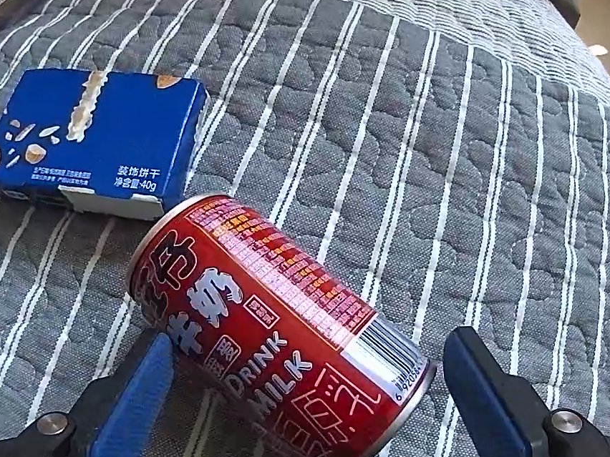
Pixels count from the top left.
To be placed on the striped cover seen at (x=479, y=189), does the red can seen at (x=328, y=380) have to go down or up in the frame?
Up.
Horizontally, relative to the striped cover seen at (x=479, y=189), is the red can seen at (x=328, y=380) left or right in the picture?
Left.
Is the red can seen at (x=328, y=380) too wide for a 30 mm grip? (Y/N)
Y.
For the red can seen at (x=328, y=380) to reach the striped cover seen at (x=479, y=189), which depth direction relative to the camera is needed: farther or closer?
Farther.
